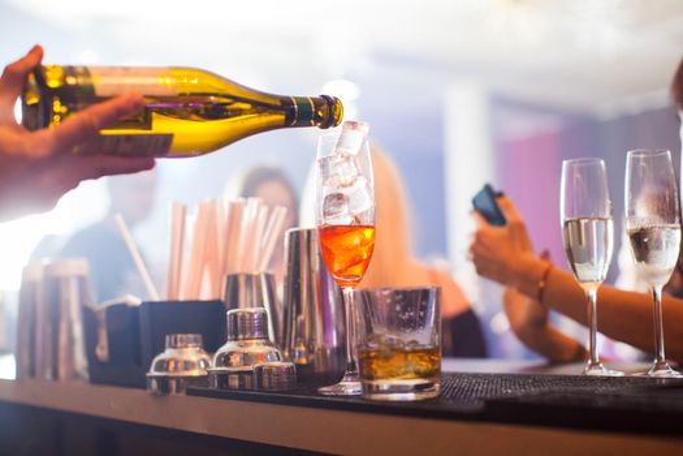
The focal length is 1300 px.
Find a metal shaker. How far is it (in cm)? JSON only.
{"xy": [312, 313], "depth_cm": 128.1}
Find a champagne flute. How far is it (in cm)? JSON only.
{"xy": [345, 226], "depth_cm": 115.4}
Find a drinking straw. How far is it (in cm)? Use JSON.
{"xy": [176, 249], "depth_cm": 145.2}
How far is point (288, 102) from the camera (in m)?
1.13
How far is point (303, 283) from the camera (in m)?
1.30
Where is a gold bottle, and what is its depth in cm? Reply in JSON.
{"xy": [171, 107], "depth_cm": 108.3}
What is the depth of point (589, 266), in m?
1.29
